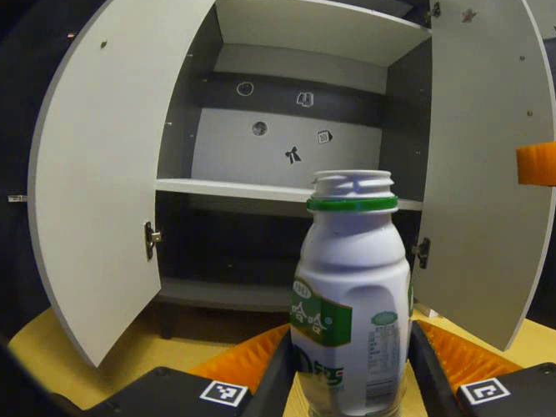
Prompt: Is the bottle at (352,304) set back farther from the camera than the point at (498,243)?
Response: no

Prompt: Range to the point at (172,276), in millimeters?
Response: 473 mm

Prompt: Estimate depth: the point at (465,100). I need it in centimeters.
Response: 30.1 cm

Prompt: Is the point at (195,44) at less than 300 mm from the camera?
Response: no

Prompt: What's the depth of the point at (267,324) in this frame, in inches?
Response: 20.8 in

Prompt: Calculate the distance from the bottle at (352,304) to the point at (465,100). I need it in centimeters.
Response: 40.2 cm

